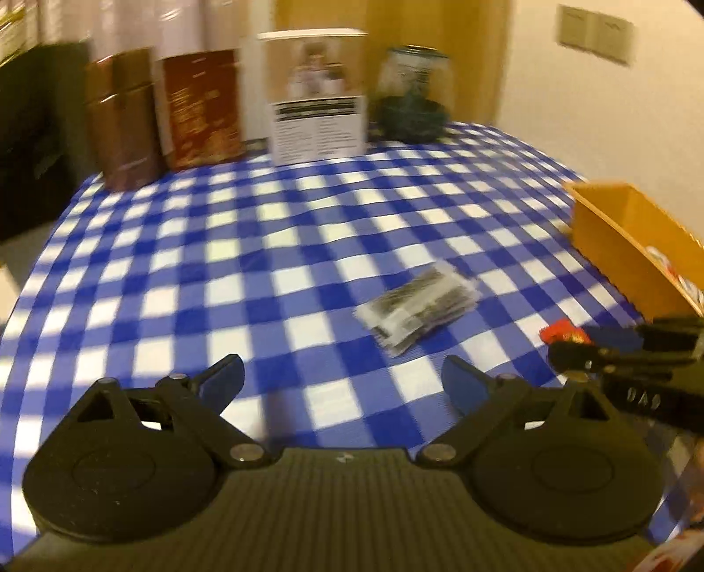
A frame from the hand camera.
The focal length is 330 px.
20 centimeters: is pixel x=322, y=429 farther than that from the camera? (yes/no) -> no
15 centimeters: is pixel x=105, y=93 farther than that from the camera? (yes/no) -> yes
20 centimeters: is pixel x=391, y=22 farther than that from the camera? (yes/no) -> yes
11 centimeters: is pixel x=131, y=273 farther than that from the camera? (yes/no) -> yes
